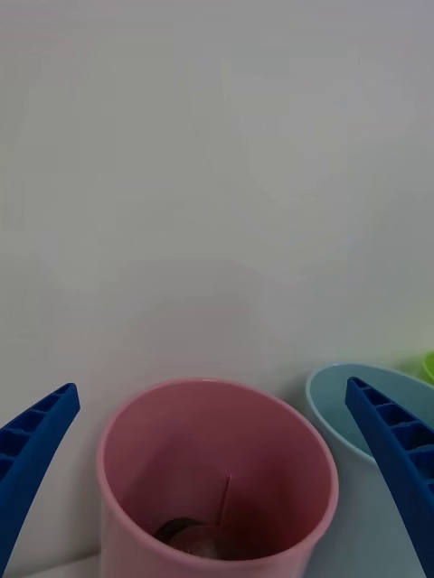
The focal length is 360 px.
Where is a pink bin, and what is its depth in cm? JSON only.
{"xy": [217, 470], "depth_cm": 33.9}
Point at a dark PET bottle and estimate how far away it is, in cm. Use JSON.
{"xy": [191, 534], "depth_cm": 34.2}
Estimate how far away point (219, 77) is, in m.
0.255
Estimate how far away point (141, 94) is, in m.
0.241
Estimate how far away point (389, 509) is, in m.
0.269
